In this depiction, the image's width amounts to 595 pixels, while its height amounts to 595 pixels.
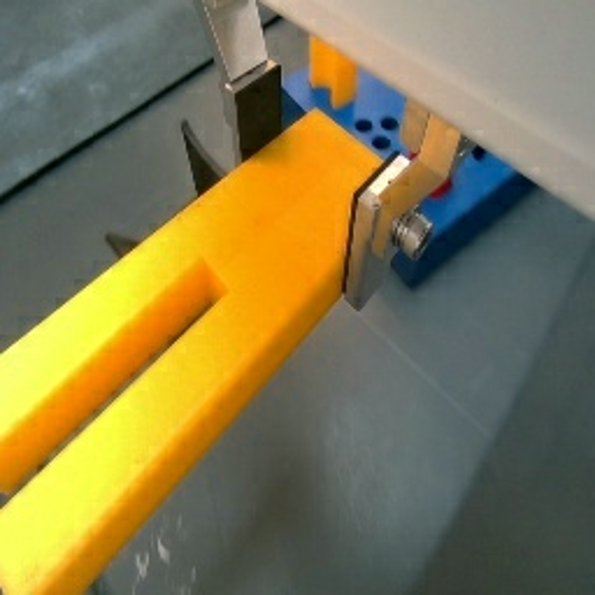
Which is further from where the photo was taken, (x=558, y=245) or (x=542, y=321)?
(x=558, y=245)

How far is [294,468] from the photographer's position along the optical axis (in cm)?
26.9

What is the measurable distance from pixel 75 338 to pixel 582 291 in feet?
1.25

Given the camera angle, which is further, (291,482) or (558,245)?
(558,245)

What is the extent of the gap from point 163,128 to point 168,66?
82 mm

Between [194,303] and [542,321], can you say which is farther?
[542,321]

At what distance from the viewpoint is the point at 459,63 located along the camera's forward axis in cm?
6.3

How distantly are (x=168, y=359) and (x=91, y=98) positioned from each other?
447mm

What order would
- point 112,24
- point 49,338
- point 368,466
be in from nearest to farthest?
point 49,338 < point 368,466 < point 112,24

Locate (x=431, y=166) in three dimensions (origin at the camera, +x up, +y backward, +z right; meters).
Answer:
(0.029, -0.107, 0.042)

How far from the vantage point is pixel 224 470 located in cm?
27.0

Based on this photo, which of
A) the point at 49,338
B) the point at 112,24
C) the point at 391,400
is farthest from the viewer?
the point at 112,24

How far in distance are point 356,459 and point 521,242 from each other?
0.24 metres

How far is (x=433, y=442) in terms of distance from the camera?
0.27m

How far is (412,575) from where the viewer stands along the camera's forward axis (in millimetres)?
236

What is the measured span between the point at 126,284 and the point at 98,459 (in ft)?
0.15

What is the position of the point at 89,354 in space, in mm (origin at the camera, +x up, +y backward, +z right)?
(-14, -115, -64)

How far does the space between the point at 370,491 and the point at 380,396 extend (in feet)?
0.19

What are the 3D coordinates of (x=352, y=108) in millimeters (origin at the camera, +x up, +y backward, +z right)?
(151, -385, 65)

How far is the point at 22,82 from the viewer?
419 mm

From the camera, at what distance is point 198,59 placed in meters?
0.52

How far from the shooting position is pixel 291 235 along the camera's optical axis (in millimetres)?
136

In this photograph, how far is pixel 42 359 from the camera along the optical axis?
0.12 metres
